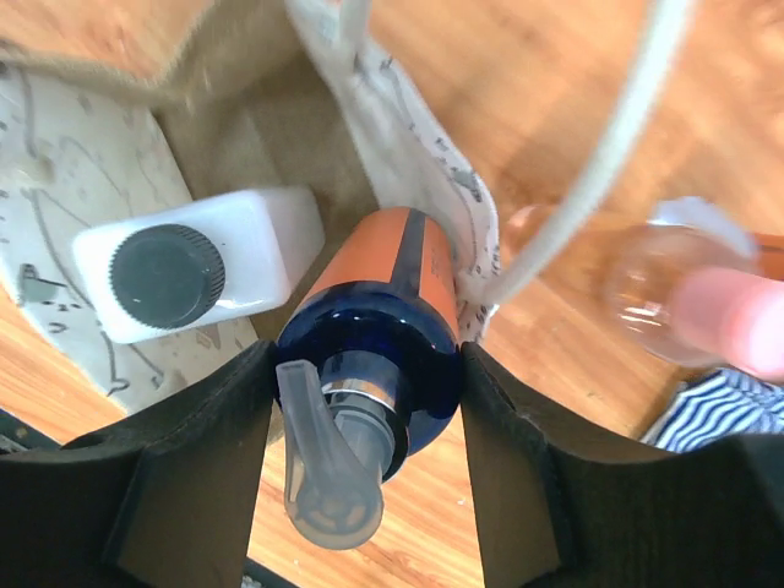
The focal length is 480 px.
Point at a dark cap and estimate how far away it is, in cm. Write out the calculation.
Pixel: (184, 276)
Opposite edges: (117, 301), (218, 250)
Size in the image = √((218 - 117)² + (301 - 250)²) = 113 px
True size ≈ 3.7 cm
Distance from the camera = focal length × true size / size in the image = 480 × 3.7 / 113 = 15.7 cm
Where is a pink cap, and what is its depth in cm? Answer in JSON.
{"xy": [700, 301], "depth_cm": 16.1}
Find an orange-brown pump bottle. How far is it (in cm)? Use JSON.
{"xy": [380, 262], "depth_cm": 16.6}
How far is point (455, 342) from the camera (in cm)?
14.3
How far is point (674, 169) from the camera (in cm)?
33.3
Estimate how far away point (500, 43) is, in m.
0.311
